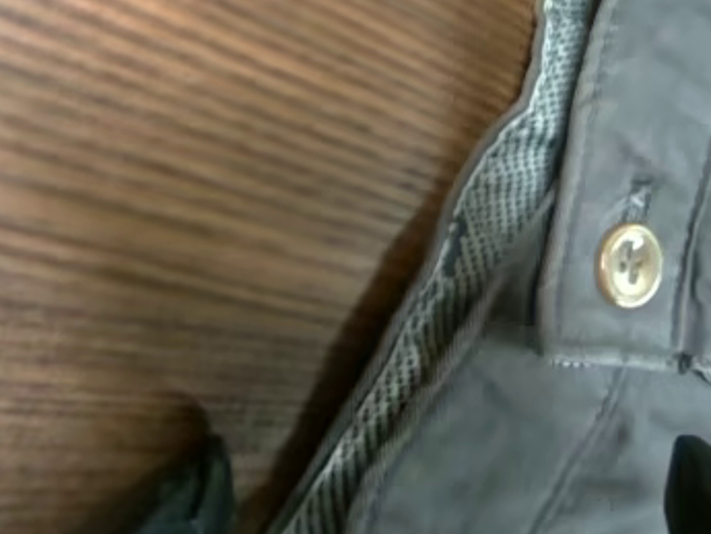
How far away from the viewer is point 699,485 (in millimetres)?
79

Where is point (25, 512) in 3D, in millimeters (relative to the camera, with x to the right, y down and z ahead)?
(-42, 32, 95)

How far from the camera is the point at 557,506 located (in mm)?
134

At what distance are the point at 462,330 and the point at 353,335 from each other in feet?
0.067

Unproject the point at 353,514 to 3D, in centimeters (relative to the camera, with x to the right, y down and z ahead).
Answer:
(0.0, 4.0, 11.3)

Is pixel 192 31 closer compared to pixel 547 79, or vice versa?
pixel 192 31

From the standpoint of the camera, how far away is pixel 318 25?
0.314 ft

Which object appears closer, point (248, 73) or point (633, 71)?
point (248, 73)

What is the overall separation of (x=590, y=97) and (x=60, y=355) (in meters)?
0.090

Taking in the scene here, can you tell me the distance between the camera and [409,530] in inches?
4.75

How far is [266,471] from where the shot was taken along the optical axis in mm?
108

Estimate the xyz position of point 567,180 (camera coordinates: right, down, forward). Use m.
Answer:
(0.037, -0.015, 0.112)

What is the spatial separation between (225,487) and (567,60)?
88mm

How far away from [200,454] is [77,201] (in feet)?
0.117

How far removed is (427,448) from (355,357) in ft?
0.075

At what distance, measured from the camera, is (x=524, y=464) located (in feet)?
0.422

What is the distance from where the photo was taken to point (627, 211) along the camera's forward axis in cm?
11.7

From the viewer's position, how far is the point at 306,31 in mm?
95

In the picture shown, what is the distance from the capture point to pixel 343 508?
0.370 feet

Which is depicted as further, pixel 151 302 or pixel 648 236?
pixel 648 236

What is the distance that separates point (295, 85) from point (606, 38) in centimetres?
5.6
